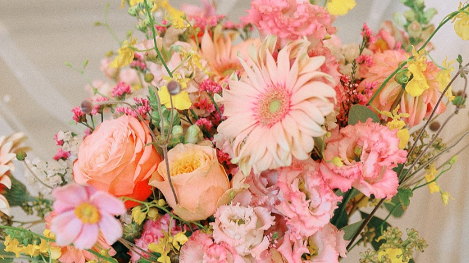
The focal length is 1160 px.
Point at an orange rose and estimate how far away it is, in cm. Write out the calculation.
Pixel: (118, 158)
Edges: (120, 115), (126, 206)
Span in pixels = sqrt((126 - 120)^2 + (206 - 115)^2) = 91 px
Real span: about 6.3 cm
Depth = focal length * real span / span in pixels = 1160 * 6.3 / 91 = 80.3 cm
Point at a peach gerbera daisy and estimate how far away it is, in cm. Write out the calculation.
Pixel: (276, 107)
Edges: (243, 171), (307, 42)
Span in pixels = sqrt((307 - 243)^2 + (171 - 42)^2) = 144 px
Real span: about 9.7 cm
Depth = focal length * real span / span in pixels = 1160 * 9.7 / 144 = 78.1 cm
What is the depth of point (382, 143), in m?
0.81
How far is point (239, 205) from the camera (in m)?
0.81
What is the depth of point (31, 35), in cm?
109.7
